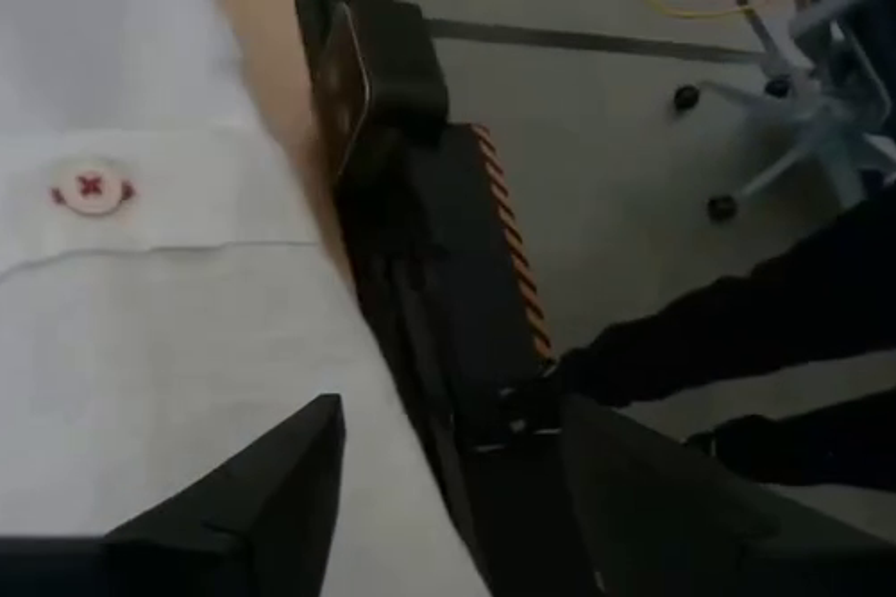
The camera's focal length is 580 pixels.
State the lateral offset of the cloth at (76, 351) with respect to the gripper tips.
Should be 10.2 centimetres to the left.

How much reach is still needed along the approach axis to get level with the cloth at (76, 351)?
4.9 centimetres ahead.

